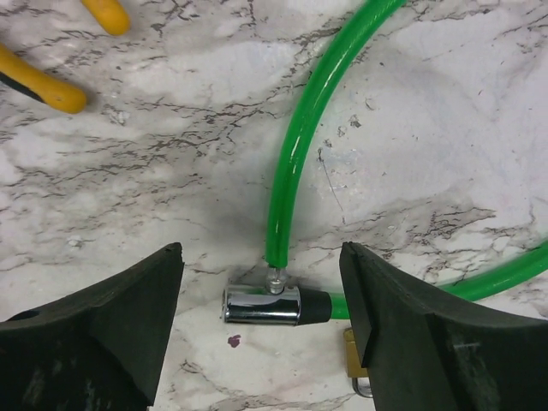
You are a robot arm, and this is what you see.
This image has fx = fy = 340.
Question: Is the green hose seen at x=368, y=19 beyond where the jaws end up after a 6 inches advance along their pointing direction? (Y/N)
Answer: N.

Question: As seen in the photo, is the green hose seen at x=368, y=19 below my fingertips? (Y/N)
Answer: N.

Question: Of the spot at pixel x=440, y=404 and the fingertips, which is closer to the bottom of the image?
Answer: The spot at pixel x=440, y=404.

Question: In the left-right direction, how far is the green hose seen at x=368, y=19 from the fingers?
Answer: Right 5 centimeters.

